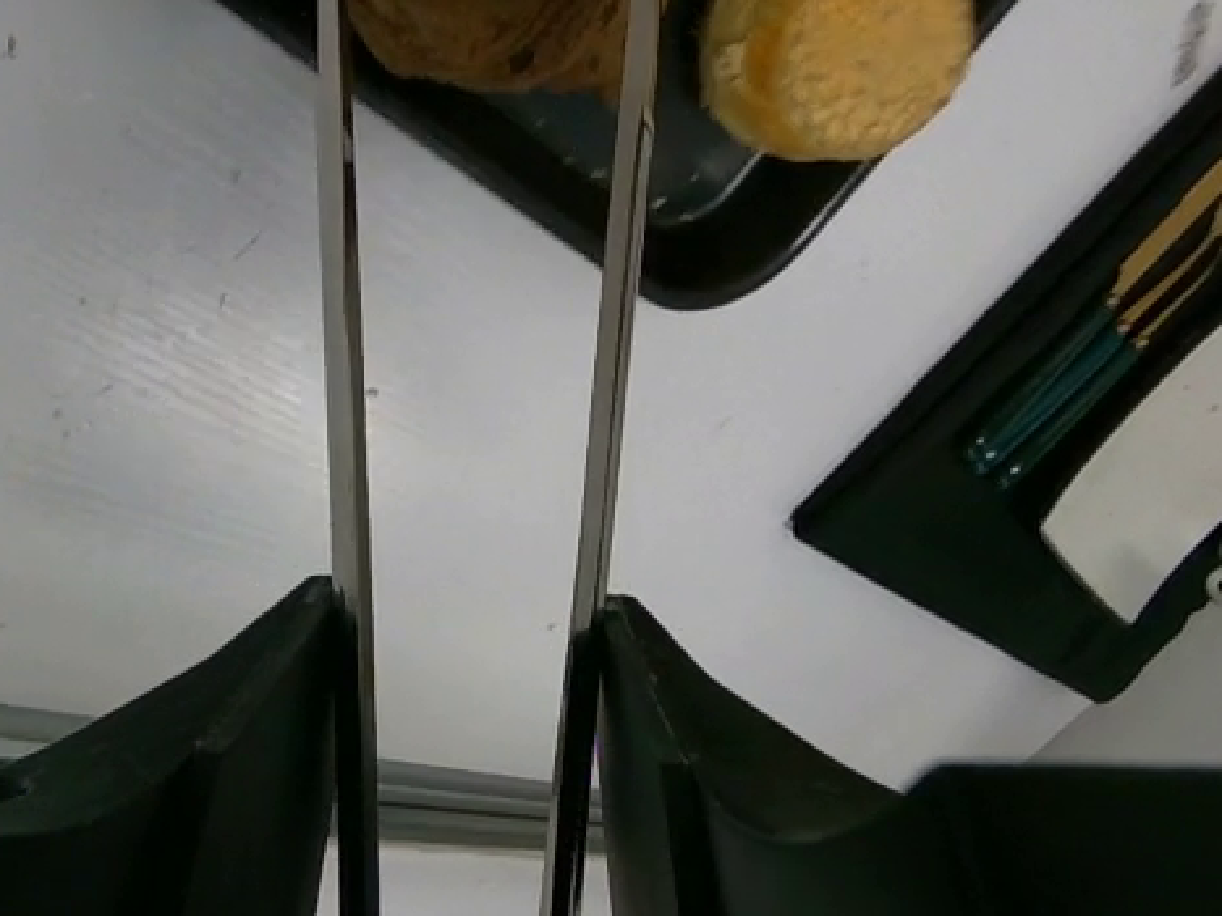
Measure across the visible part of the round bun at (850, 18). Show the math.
Real size ≈ 6.4 cm
Opposite edges: (707, 18), (972, 18)
Size in pixels = 972 - 707 = 265 px
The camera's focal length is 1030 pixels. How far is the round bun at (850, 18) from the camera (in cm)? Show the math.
Depth = focal length * real size / size in pixels = 1030 * 6.4 / 265 = 24.9 cm
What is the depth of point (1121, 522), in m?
0.550
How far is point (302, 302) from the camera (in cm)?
26.1
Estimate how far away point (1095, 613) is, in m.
0.628
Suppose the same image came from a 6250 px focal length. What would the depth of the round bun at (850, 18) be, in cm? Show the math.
Depth = focal length * real size / size in pixels = 6250 * 6.4 / 265 = 150.9 cm
